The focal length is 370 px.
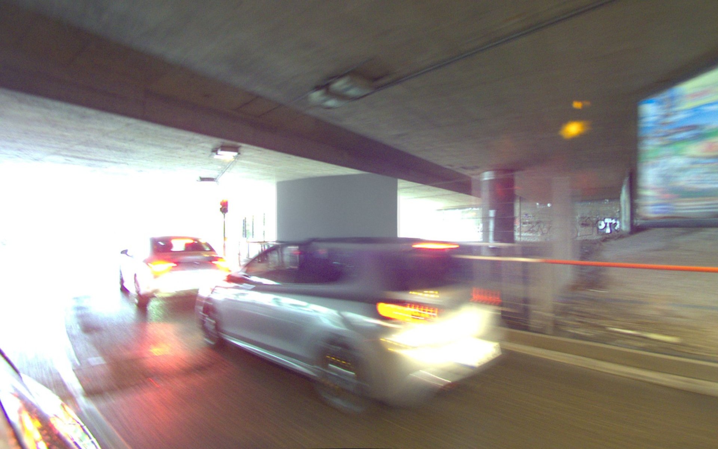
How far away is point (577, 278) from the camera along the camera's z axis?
918 cm

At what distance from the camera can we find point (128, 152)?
47.3 ft

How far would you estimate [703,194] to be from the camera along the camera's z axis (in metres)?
6.77

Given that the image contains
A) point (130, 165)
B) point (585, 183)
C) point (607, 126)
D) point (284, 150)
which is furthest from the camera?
point (585, 183)

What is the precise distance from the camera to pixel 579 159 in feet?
54.8

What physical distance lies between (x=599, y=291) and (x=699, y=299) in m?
1.24

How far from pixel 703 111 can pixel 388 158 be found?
15.7 m

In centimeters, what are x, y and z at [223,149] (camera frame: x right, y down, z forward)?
(-476, -264, 1366)

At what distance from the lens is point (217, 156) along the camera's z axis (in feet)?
51.6

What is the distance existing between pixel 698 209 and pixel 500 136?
6019 mm

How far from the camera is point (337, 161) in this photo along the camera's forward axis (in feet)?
59.2

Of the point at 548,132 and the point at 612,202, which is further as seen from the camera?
the point at 612,202

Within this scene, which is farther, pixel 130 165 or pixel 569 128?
pixel 130 165

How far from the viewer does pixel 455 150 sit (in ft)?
46.8

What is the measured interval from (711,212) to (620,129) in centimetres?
593

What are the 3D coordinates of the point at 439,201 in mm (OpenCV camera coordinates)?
(10148, -2446, 44128)

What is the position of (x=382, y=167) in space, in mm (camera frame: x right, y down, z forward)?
(1666, -3151, 21593)

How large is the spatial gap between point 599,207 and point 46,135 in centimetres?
4486

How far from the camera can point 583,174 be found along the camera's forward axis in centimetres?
2141

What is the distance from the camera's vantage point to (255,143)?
1381 centimetres

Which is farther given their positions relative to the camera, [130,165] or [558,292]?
[130,165]

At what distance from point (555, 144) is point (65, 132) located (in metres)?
16.2

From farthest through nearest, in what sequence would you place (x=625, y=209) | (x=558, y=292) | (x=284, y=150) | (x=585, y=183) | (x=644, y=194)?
(x=625, y=209) > (x=585, y=183) > (x=284, y=150) > (x=644, y=194) > (x=558, y=292)
